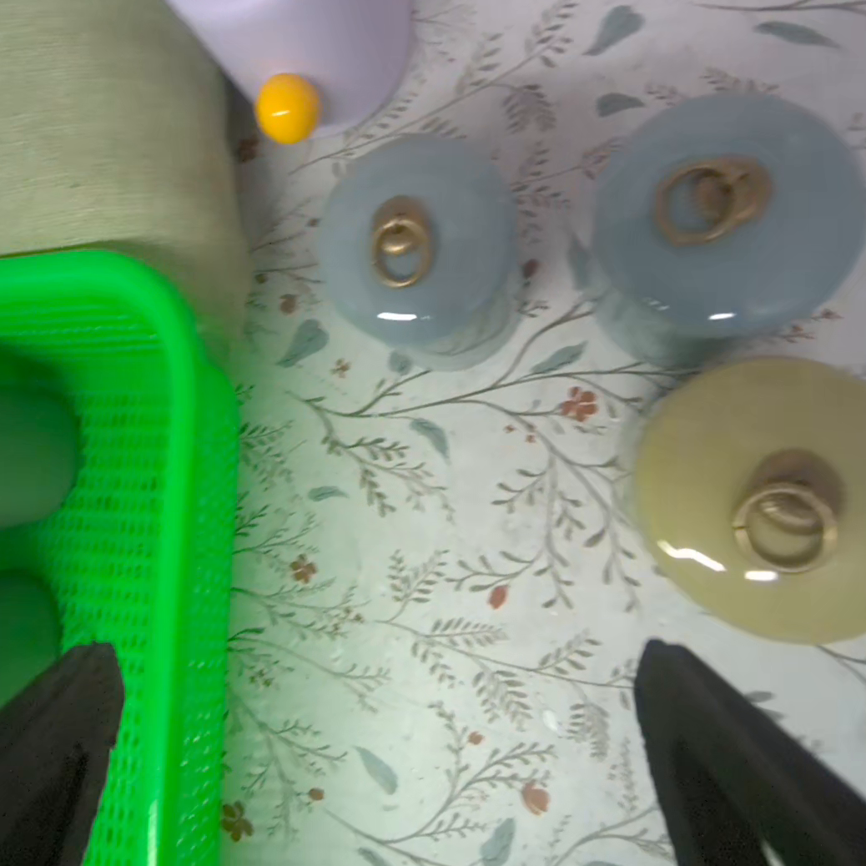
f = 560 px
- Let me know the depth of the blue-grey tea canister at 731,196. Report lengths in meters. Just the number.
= 0.18
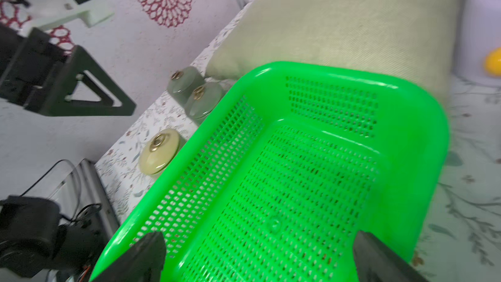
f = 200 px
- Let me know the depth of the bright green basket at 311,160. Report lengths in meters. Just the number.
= 0.31
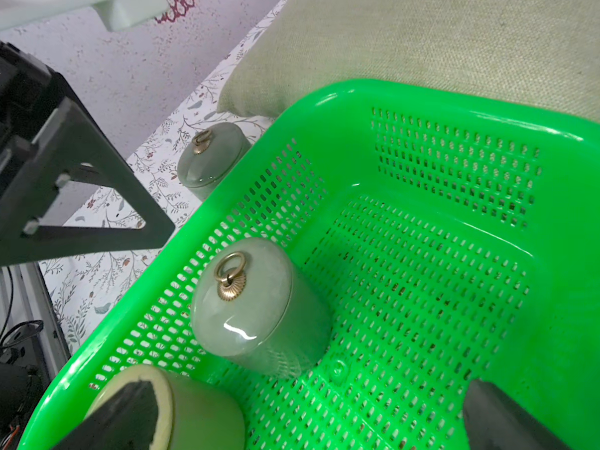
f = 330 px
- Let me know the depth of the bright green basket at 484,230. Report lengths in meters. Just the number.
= 0.27
